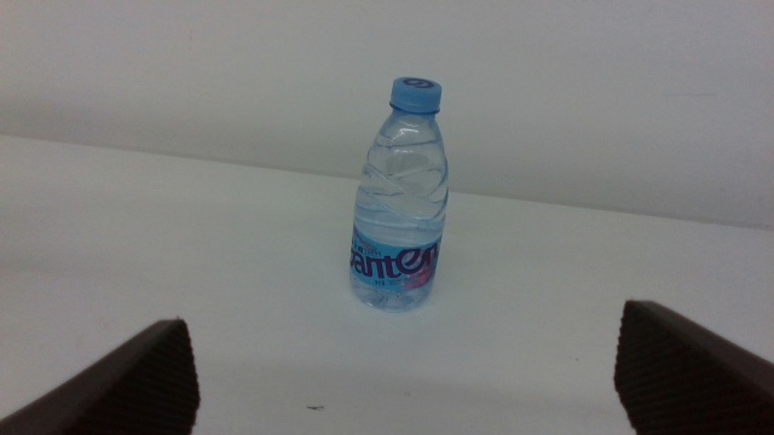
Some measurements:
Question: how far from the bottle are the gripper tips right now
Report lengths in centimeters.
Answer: 23

